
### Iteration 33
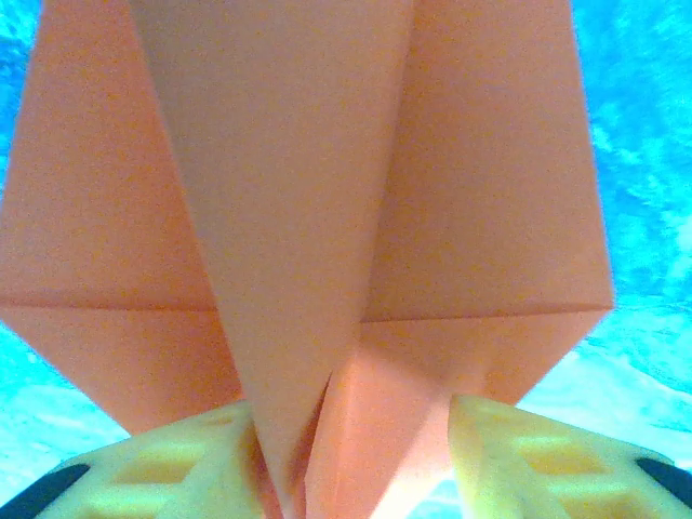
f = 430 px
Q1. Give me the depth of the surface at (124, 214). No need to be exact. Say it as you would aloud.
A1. Eight centimetres

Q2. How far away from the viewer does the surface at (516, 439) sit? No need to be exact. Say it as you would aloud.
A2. Seven centimetres


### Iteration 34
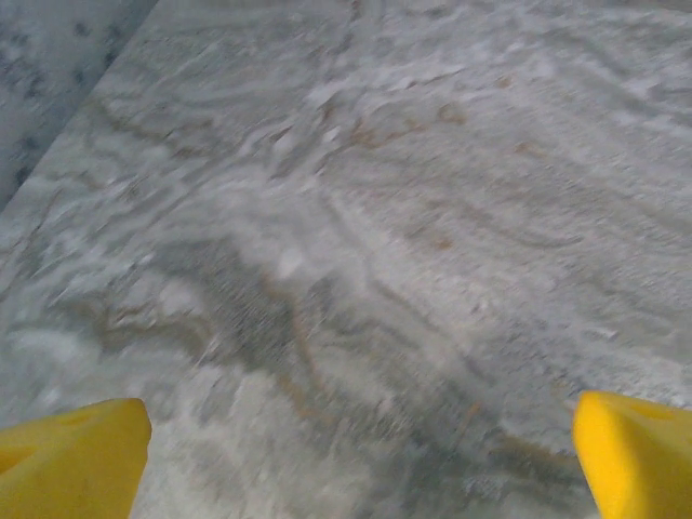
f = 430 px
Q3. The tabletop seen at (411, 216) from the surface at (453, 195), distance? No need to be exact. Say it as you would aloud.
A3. Two centimetres

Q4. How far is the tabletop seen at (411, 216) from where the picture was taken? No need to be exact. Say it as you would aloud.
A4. Nineteen centimetres

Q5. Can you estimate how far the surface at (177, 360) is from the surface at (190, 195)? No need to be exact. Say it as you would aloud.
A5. Nine centimetres

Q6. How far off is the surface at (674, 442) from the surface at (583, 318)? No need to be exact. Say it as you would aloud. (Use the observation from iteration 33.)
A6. Six centimetres

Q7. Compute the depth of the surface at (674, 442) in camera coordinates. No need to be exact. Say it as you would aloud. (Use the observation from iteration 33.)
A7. Eleven centimetres

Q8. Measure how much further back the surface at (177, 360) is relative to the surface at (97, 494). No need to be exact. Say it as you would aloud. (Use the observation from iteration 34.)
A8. Ten centimetres

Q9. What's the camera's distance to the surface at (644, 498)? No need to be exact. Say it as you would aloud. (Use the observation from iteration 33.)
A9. Five centimetres

